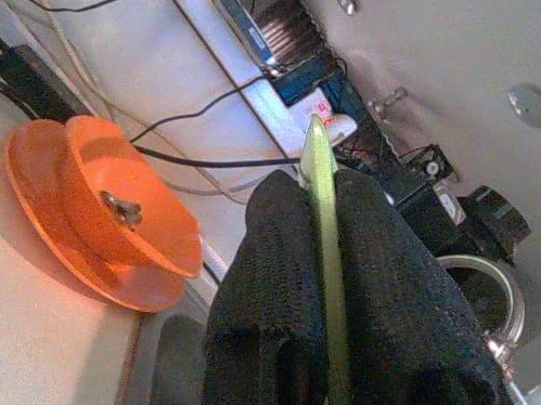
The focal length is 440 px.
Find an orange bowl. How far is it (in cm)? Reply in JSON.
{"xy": [103, 162], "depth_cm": 43.9}
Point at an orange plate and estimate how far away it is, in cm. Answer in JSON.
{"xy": [35, 148], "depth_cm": 36.1}
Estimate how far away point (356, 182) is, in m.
0.087
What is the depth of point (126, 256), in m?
0.356
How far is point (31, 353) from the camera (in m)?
0.252
